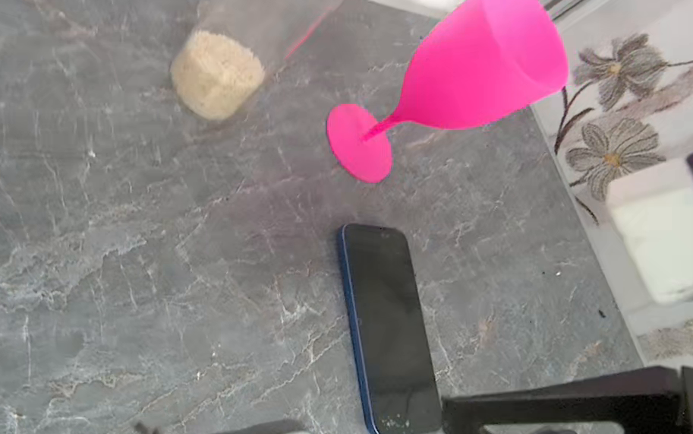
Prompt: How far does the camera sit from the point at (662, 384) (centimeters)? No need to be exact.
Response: 20 cm.

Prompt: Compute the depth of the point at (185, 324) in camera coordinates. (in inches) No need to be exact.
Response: 12 in.

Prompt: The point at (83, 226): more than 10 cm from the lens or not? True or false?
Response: True.

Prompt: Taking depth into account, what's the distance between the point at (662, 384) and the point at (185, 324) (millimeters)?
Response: 228 mm.

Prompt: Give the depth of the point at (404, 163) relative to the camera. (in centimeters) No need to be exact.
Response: 52 cm.

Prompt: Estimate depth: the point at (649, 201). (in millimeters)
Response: 157 mm.

